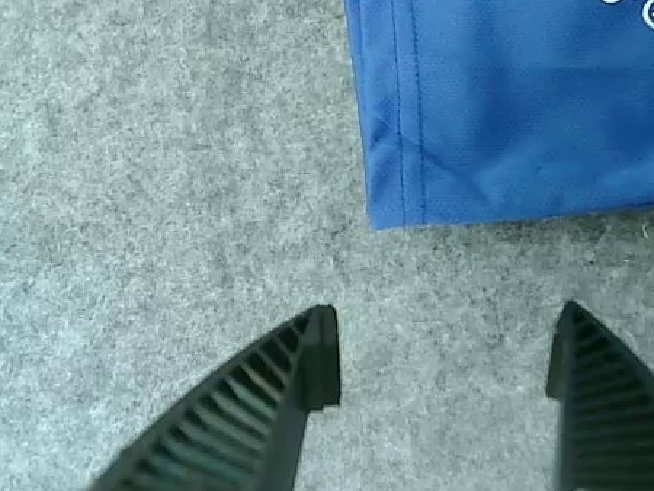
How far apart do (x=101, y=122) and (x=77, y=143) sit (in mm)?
12

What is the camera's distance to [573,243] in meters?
0.21

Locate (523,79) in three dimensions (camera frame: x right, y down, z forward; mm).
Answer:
(62, -53, 202)

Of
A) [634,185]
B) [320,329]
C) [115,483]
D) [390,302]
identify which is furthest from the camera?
[390,302]

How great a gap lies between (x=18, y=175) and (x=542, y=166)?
0.19 metres

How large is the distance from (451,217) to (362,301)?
45mm

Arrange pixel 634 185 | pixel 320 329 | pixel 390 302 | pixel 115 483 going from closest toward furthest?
pixel 115 483 < pixel 320 329 < pixel 634 185 < pixel 390 302

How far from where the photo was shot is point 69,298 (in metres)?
0.26

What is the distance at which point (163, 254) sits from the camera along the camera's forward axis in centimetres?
24.7

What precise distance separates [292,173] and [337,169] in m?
0.02

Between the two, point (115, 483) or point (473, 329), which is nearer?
point (115, 483)

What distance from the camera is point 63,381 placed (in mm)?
258

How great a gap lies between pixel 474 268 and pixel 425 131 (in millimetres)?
50

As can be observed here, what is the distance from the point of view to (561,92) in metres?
0.20

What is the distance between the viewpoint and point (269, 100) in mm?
236

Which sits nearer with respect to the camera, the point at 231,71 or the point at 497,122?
the point at 497,122

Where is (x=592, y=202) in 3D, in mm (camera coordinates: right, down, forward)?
(82, -13, 198)

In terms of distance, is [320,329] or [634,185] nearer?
[320,329]

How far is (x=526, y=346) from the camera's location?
0.22 m

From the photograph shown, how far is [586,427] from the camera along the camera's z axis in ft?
0.29

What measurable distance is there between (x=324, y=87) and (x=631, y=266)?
0.12m

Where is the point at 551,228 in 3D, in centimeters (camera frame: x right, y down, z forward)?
(7.5, -0.5, 21.4)

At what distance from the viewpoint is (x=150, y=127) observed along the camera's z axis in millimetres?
247
